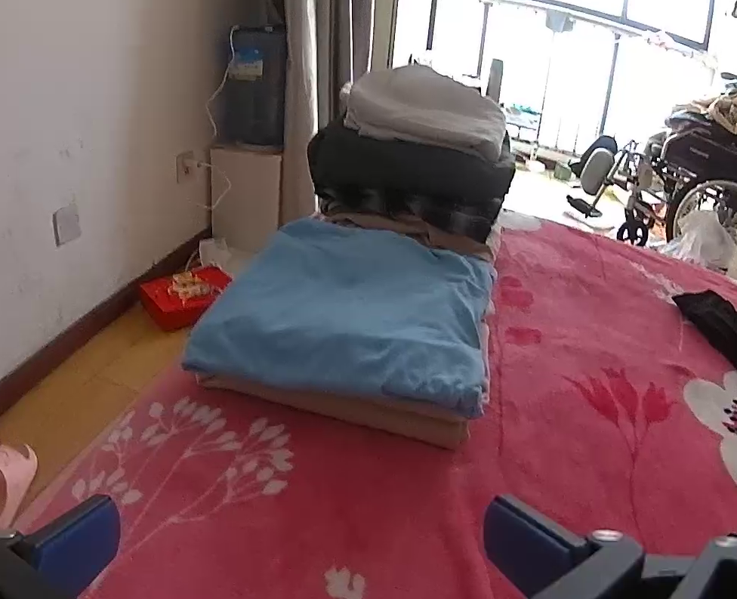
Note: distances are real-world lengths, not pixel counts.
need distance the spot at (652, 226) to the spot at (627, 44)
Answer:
1.35 m
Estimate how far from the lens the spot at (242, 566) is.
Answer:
0.32 m
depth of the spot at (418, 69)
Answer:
0.79 m
